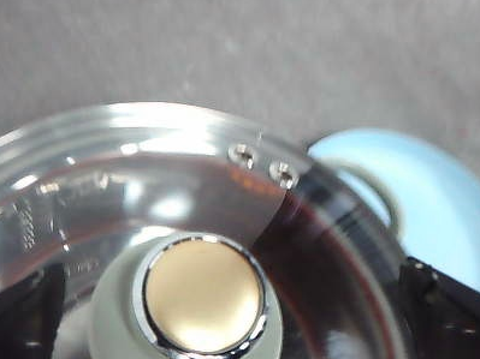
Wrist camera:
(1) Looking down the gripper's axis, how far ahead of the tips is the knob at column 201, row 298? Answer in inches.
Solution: 1.5 in
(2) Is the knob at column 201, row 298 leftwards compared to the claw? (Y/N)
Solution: Y
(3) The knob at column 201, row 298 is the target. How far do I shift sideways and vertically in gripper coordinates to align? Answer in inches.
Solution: 0.4 in to the left / 1.2 in down
